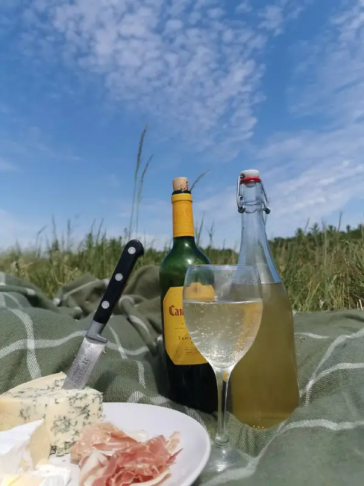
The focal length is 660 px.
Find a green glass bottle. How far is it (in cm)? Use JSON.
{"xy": [174, 328], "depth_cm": 79.5}
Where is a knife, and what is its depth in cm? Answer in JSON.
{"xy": [102, 318], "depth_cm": 77.3}
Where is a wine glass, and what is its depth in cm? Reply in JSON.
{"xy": [223, 332], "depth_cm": 66.9}
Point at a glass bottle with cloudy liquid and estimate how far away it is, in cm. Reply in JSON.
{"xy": [275, 331], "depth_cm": 78.1}
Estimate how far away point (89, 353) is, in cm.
77.2
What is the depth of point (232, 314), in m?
0.668
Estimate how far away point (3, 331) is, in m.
0.822
